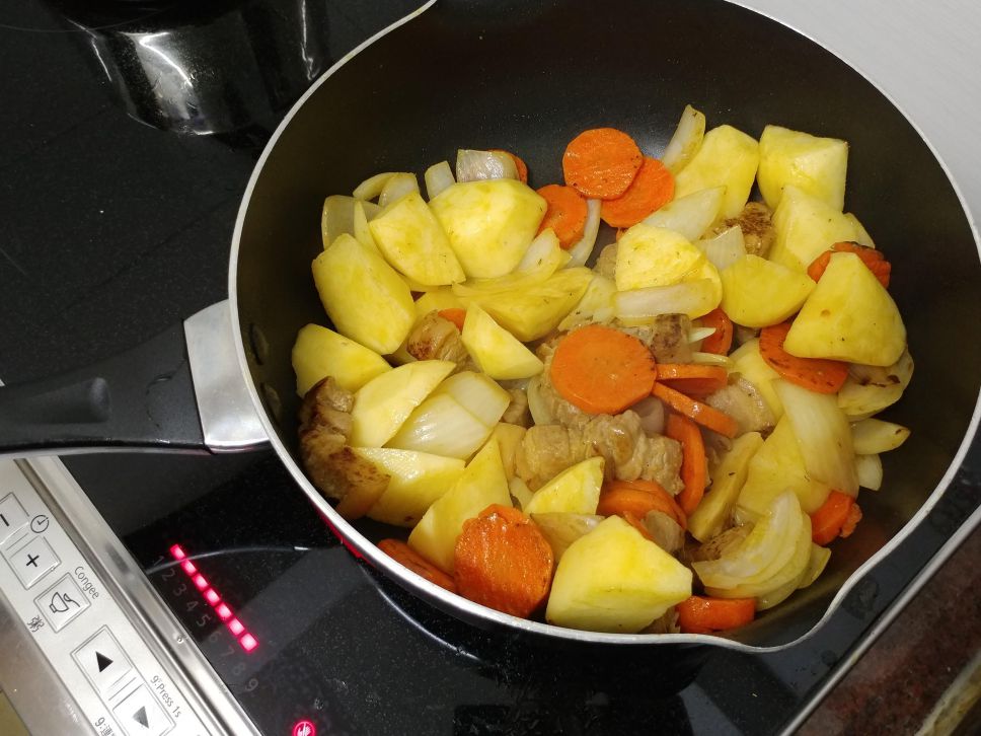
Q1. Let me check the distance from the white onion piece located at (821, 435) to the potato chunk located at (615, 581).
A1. 11.1 cm

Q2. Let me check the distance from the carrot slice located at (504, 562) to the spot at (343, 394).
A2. 8.8 cm

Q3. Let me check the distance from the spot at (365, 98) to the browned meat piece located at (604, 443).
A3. 18.1 cm

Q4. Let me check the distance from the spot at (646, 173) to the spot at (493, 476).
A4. 17.1 cm

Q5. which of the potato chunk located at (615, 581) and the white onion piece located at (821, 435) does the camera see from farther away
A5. the white onion piece

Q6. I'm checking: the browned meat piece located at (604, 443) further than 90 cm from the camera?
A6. no

